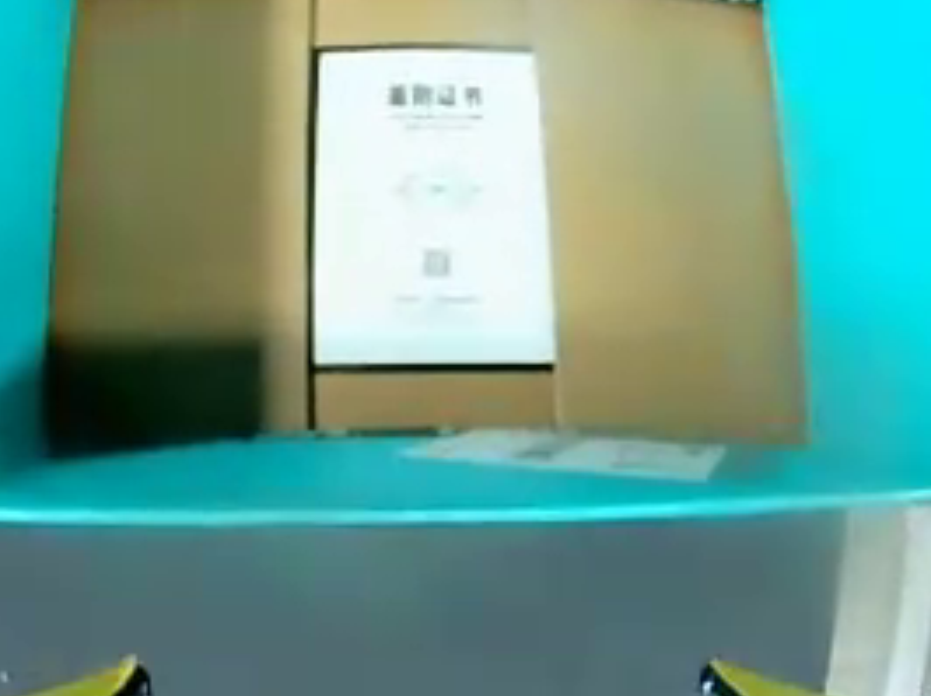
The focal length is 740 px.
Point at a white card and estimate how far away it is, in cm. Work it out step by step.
Pixel: (432, 204)
Opposite edges: (316, 208), (547, 208)
Size in the image = 547 − 316 = 231 px
Real size ≈ 11.1 cm
Depth = focal length × real size ÷ size in the image = 740 × 11.1 ÷ 231 = 35.6 cm
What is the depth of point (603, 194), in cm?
34.5
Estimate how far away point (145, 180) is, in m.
0.34
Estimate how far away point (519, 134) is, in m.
0.34
